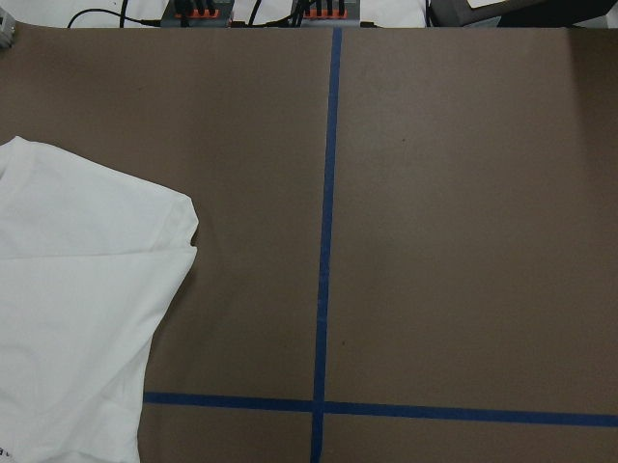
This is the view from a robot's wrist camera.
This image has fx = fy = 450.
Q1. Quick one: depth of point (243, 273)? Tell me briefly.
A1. The picture puts point (243, 273) at a depth of 43.9 centimetres.

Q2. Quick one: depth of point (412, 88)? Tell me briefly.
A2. The picture puts point (412, 88) at a depth of 47.8 centimetres.

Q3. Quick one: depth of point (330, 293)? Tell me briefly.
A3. The picture puts point (330, 293) at a depth of 42.9 centimetres.

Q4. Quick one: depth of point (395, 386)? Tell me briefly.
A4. The picture puts point (395, 386) at a depth of 40.5 centimetres.

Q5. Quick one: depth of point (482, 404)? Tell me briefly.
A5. The picture puts point (482, 404) at a depth of 39.8 centimetres.

